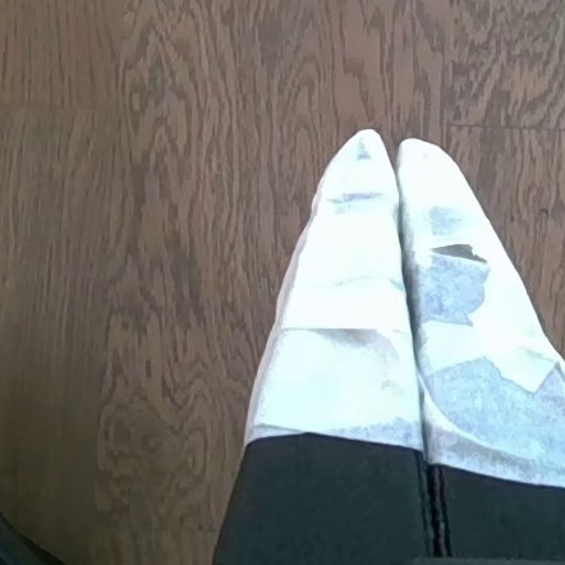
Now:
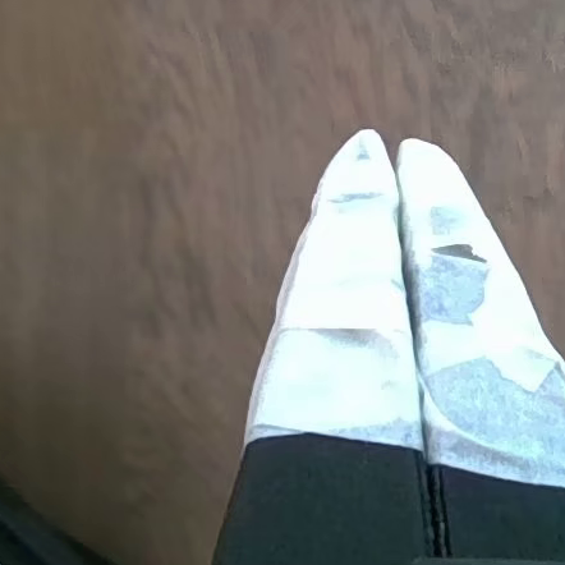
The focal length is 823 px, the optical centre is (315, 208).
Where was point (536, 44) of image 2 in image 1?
[555, 47]
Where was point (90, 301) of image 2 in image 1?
[71, 291]
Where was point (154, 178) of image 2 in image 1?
[147, 165]
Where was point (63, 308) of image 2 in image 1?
[42, 298]
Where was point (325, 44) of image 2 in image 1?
[335, 35]
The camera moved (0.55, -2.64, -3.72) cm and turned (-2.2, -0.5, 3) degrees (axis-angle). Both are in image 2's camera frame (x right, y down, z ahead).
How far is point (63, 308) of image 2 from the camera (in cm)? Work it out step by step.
Same point in image 1: (42, 298)
Lens distortion: small
With the camera's turn undone = (42, 298) rotated by (2.2, 0.5, -3) degrees = (55, 280)
Shift in y = 280 - 308 = -28 px
Pixels from centre = 280 - 208 = 72 px
Depth = (focal length × move down - pixels from centre × move ahead) / shift = (823 × (-2.64) - 72 × (-3.72)) / (-28) = (-2172.72 - (-267.84)) / (-28) = -1904.88 / (-28) = 68.0 cm
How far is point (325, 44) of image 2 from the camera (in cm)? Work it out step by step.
Same point in image 1: (335, 35)
Lens distortion: small
With the camera's turn undone = (335, 35) rotated by (2.2, 0.5, -3) degrees = (332, 1)
Shift in y = 1 - 44 = -43 px
Pixels from centre = 1 - 208 = -207 px
Depth = (focal length × move down - pixels from centre × move ahead) / shift = (823 × (-2.64) - (-207) × (-3.72)) / (-43) = (-2172.72 - 770.04) / (-43) = -2942.76 / (-43) = 68.4 cm
